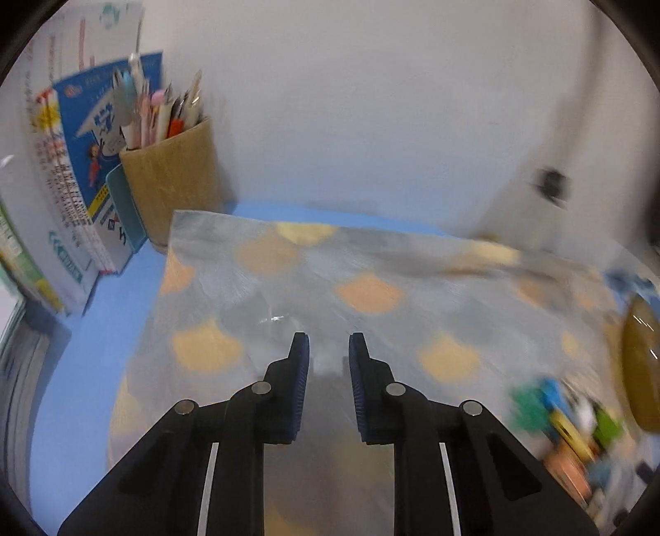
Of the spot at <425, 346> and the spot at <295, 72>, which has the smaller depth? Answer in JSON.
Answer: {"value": "spot at <425, 346>"}
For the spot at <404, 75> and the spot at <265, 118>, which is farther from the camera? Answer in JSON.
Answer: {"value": "spot at <265, 118>"}
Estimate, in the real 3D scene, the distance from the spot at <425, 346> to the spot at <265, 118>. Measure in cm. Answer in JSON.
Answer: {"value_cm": 38.8}
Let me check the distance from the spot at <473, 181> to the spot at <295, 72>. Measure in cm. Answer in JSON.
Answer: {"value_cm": 30.2}
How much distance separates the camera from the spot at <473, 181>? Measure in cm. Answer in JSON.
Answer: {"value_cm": 30.5}
